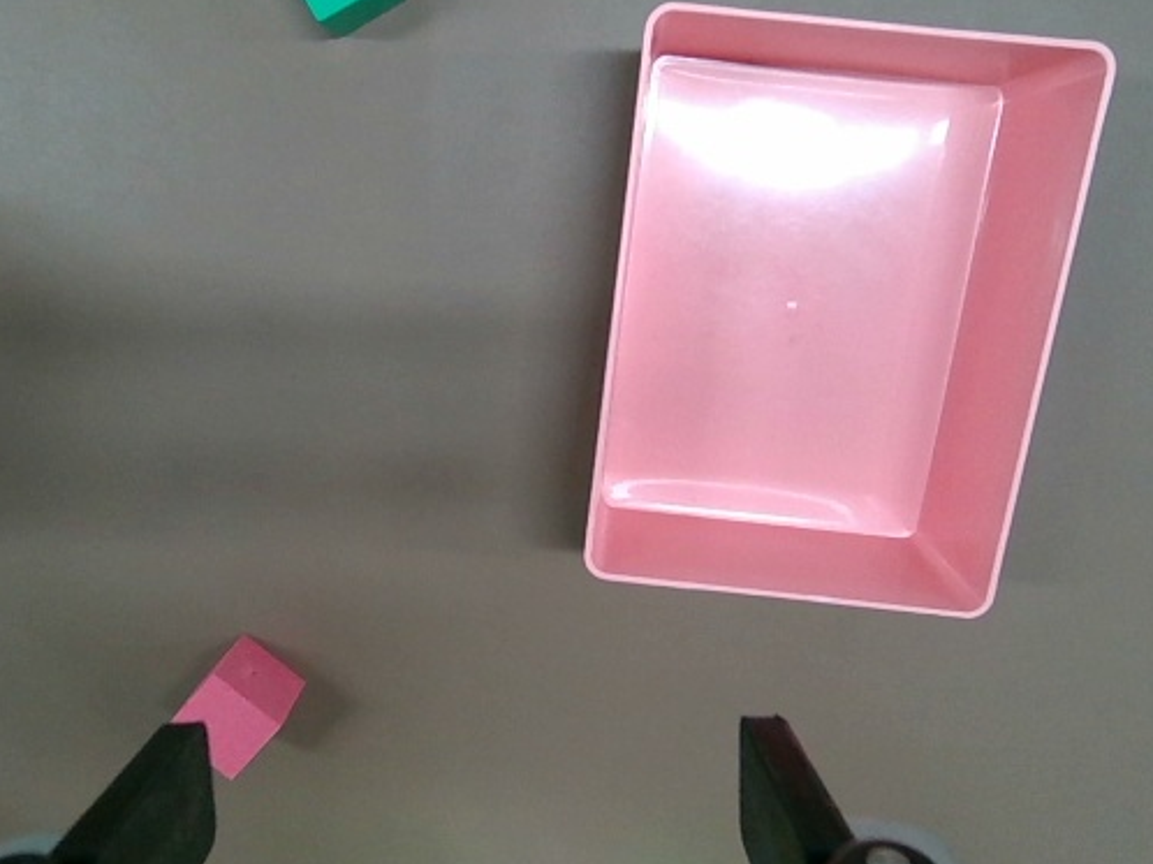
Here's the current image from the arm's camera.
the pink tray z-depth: 569 millimeters
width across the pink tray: 255 millimeters
